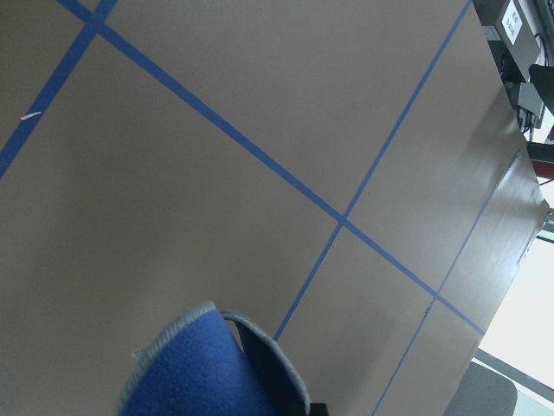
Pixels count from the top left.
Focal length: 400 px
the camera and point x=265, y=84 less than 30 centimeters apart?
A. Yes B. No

B.

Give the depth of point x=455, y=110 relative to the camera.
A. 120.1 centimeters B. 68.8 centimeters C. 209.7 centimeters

B.

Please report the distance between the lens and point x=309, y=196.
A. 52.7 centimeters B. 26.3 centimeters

A.

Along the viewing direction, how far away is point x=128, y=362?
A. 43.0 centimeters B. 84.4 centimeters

A.

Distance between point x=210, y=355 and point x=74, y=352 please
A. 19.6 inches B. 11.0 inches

B.

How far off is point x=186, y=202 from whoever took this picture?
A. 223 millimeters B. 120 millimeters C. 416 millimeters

C.

